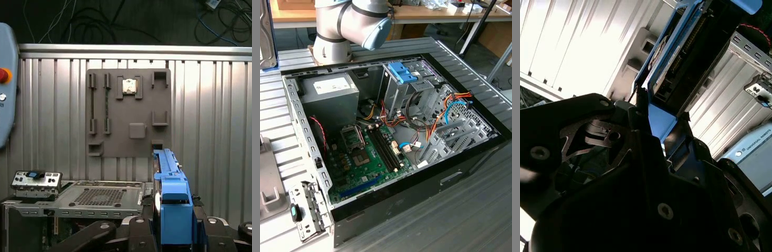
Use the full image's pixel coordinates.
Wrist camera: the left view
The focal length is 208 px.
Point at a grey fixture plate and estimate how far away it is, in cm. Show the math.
Pixel: (128, 113)
Opposite edges: (128, 69), (128, 157)
Size in the image = 157 - 69 = 88 px
True size ≈ 21.8 cm
Depth = focal length × true size / size in the image = 208 × 21.8 / 88 = 51.5 cm
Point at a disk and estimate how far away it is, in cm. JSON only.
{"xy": [169, 178], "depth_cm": 15.0}
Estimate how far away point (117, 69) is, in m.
0.51
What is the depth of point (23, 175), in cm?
39.5
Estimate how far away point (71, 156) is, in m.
0.52
